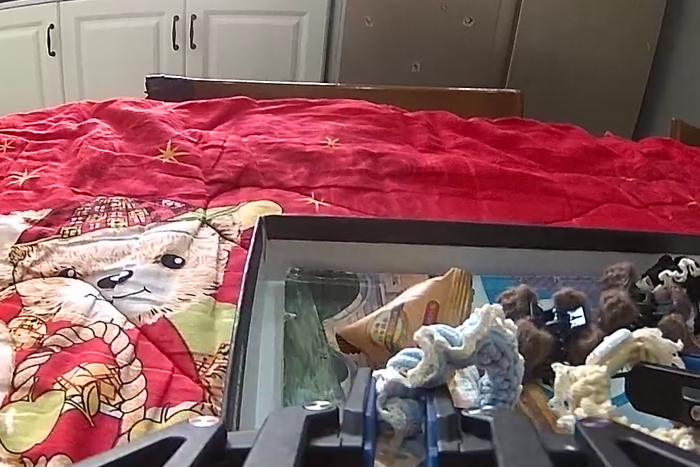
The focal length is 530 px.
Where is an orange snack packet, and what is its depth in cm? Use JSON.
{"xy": [442, 299], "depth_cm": 20.9}
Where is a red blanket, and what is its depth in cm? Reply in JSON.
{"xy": [40, 309], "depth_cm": 23.2}
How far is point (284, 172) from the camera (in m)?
0.390
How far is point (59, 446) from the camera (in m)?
0.162
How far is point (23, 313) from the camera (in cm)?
22.6
